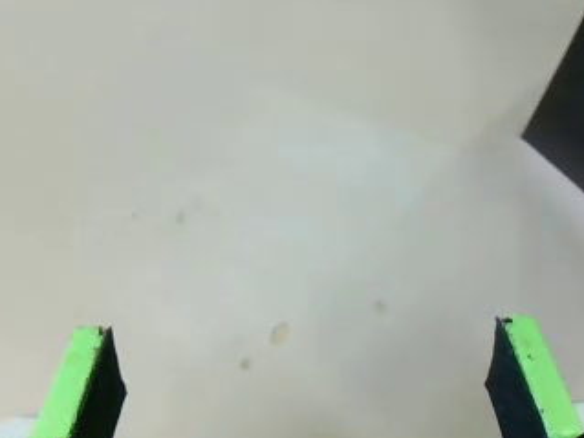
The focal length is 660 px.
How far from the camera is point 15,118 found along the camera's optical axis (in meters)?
0.37

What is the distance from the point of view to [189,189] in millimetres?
344

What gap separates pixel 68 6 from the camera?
0.38 meters

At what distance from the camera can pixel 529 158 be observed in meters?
0.32

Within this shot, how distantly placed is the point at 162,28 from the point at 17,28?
0.10m

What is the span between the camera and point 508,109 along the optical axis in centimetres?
32.8

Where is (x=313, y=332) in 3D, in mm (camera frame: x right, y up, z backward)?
(11, -55, -322)

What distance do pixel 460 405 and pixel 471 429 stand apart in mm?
13

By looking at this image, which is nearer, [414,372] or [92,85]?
[414,372]

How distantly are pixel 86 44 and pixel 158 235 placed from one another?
125mm

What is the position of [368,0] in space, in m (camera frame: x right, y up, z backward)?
(0.042, 0.119, -0.349)

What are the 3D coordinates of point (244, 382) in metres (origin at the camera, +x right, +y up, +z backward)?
(-0.023, -0.081, -0.322)

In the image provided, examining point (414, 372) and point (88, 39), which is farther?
point (88, 39)

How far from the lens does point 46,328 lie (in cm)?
34.2

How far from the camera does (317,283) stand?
0.33m

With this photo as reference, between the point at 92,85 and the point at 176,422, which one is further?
the point at 92,85

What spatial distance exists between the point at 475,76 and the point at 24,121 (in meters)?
0.26

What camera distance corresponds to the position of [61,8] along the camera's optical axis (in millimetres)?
378

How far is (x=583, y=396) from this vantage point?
0.972 feet

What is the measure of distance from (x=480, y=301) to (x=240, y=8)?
20.4cm

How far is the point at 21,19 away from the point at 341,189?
229 millimetres
